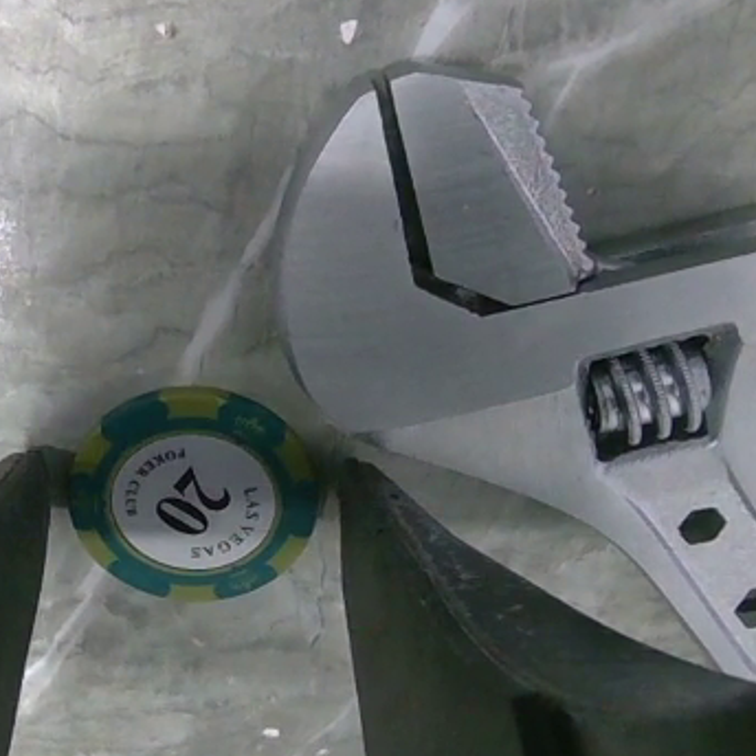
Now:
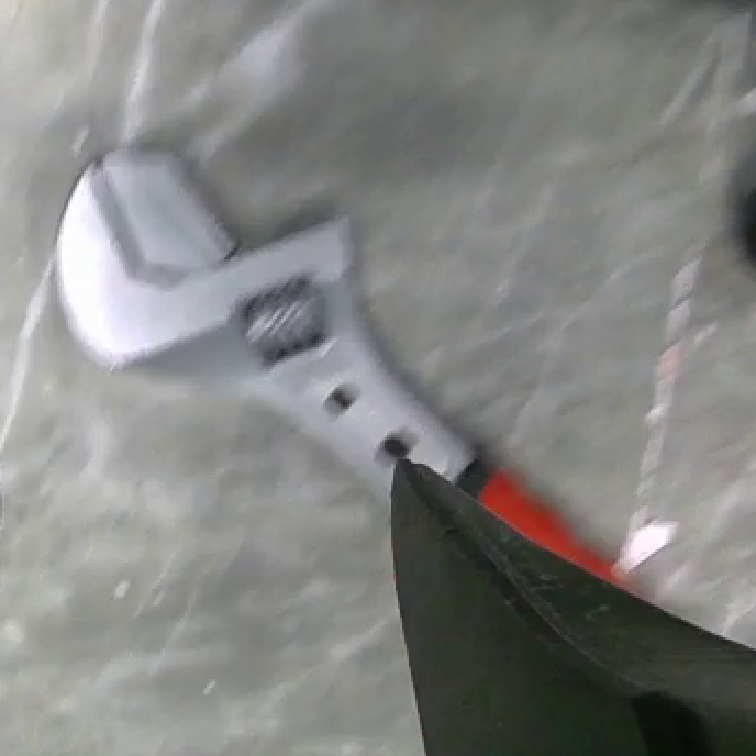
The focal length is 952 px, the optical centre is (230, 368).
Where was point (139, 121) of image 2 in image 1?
[457, 18]
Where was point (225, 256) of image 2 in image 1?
[583, 269]
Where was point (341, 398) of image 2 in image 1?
[705, 523]
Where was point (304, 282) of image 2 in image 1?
[714, 337]
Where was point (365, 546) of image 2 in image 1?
hidden
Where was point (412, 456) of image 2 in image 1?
out of view
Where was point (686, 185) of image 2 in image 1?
out of view
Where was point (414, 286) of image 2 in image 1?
out of view
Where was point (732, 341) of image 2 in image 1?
out of view
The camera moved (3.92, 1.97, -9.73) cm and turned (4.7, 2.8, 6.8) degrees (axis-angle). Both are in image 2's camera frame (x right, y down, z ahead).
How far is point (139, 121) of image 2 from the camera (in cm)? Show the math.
Match in image 1: (457, 18)
Lens distortion: small
Without the rotation = (457, 18) rotated by (-4.7, -2.8, -6.8) degrees = (366, 86)
Shift in x = 366 − 139 = 227 px
Pixels from centre = 366 − 230 = 136 px
Depth = (focal length × move right − pixels from centre × move ahead) ÷ shift = (952 × 3.92 − 136 × (-9.73)) ÷ 227 = (3731.84 − (-1323.28)) ÷ 227 = 5055.12 ÷ 227 = 22.3 cm
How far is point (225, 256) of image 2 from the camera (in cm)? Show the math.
Match in image 1: (583, 269)
Lens distortion: small
Without the rotation = (583, 269) rotated by (-4.7, -2.8, -6.8) degrees = (520, 311)
Shift in x = 520 − 225 = 295 px
Pixels from centre = 520 − 230 = 290 px
Depth = (focal length × move right − pixels from centre × move ahead) ÷ shift = (952 × 3.92 − 290 × (-9.73)) ÷ 295 = (3731.84 − (-2821.7)) ÷ 295 = 6553.54 ÷ 295 = 22.2 cm
